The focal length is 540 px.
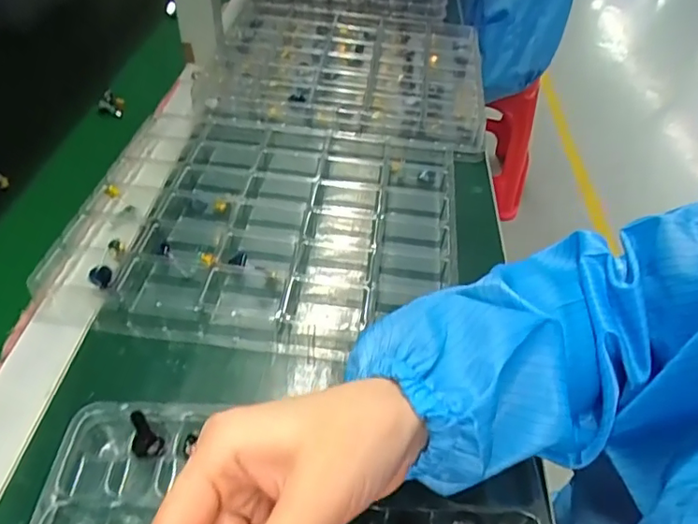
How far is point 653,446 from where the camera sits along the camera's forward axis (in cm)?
29.3

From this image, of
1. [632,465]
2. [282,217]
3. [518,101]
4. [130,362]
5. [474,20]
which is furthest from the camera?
[518,101]

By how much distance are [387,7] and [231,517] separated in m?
0.688

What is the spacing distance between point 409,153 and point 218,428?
1.267ft

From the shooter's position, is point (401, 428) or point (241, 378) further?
point (241, 378)

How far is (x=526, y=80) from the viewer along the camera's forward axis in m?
1.374

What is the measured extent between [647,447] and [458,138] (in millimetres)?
337

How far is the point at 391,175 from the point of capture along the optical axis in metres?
0.510

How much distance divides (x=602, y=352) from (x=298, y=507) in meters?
0.204

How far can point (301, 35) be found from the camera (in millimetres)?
652

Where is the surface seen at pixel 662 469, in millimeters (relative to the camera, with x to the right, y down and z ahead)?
(171, 113, 292)

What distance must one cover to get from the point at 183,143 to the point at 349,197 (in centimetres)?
16.8

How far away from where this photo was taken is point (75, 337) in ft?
1.176

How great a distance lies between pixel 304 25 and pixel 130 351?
1.614 ft

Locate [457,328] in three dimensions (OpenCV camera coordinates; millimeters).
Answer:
(53, 33, 262)

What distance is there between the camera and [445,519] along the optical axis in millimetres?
270

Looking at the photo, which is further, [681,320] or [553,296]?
[553,296]

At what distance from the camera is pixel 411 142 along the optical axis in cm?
53.4

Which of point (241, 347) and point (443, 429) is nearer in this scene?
point (443, 429)

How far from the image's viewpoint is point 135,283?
39.7 centimetres

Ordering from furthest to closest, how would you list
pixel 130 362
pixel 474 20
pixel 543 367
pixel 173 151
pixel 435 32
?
pixel 474 20, pixel 435 32, pixel 173 151, pixel 130 362, pixel 543 367

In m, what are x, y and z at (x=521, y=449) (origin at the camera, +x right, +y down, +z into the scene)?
(0.083, 0.090, 0.259)

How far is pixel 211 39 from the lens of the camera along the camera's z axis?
573 mm
